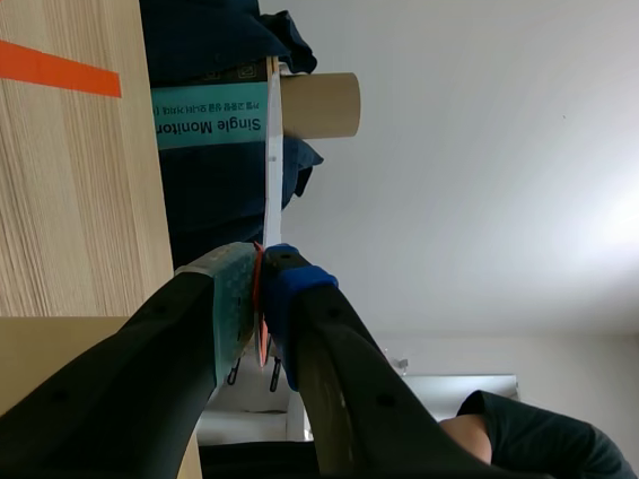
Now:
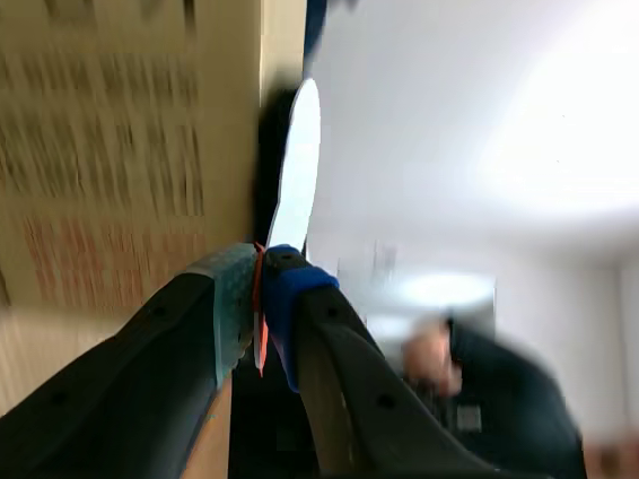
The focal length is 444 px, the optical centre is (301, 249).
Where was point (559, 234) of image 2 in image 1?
[566, 310]
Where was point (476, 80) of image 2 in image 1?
[445, 192]
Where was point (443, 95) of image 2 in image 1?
[416, 208]
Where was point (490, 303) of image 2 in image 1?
[513, 389]
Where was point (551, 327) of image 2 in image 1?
[583, 406]
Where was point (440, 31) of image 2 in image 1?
[400, 157]
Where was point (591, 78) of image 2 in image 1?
[553, 176]
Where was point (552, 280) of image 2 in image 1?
[572, 356]
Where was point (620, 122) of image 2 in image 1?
[593, 208]
